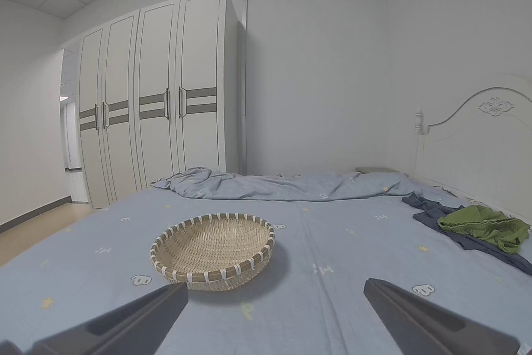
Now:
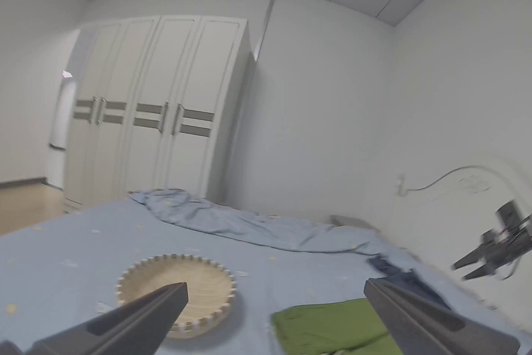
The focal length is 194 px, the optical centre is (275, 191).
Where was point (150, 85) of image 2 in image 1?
[147, 77]
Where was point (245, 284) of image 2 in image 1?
[283, 234]
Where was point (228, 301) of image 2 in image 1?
[268, 243]
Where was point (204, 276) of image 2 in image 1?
[240, 232]
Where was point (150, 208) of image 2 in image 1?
[174, 190]
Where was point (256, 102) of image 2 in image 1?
[255, 69]
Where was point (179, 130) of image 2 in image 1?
[186, 112]
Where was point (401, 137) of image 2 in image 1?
[411, 75]
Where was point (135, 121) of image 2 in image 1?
[141, 115]
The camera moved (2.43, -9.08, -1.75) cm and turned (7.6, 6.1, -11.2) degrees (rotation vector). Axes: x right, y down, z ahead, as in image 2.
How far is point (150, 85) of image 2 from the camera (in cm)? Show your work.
Same point in image 1: (147, 77)
Lens distortion: too large to triangulate
Depth by eye ≈ 126.6 cm
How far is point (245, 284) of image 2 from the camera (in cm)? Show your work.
Same point in image 1: (283, 234)
Lens distortion: too large to triangulate
Depth by eye ≈ 57.6 cm
